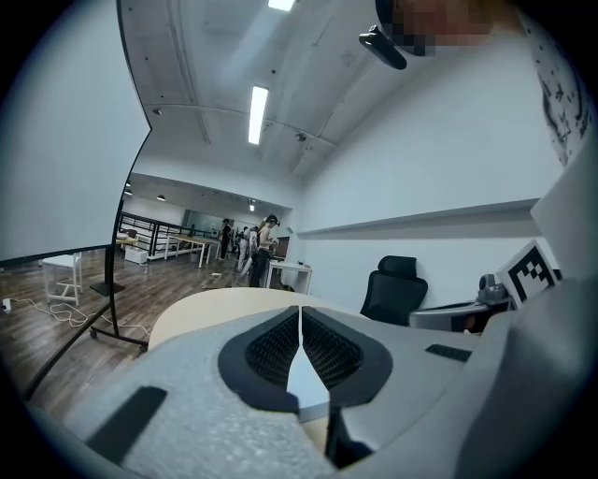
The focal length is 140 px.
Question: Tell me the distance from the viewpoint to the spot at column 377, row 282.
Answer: About 1.117 m.

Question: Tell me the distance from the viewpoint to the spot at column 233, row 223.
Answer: About 4.867 m.

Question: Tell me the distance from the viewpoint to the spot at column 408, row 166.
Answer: About 0.958 m.

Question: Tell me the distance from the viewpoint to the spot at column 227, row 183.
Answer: About 3.194 m.

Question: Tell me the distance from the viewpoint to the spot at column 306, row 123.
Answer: About 2.159 m.

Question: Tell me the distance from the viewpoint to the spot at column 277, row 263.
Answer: About 2.527 m.

